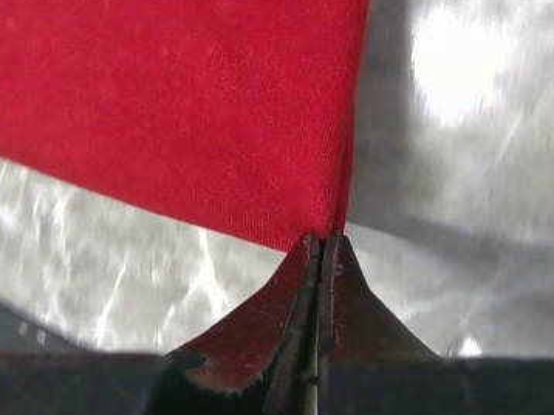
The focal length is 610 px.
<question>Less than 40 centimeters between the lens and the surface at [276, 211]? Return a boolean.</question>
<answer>True</answer>
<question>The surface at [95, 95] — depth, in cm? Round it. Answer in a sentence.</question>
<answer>The range from the camera to the surface at [95, 95] is 20 centimeters.</answer>
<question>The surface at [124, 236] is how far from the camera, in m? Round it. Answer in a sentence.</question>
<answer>Relative to the camera, the surface at [124, 236] sits at a depth of 0.22 meters.</answer>
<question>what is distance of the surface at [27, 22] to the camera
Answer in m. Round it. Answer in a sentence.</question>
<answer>Measured from the camera, the surface at [27, 22] is 0.20 meters away.</answer>
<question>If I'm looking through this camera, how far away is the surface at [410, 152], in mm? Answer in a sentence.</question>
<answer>Seen from the camera, the surface at [410, 152] lies at a depth of 150 millimeters.</answer>
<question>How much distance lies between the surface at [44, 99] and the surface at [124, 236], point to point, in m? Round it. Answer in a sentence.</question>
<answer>Between the surface at [44, 99] and the surface at [124, 236], the distance is 0.05 meters.</answer>
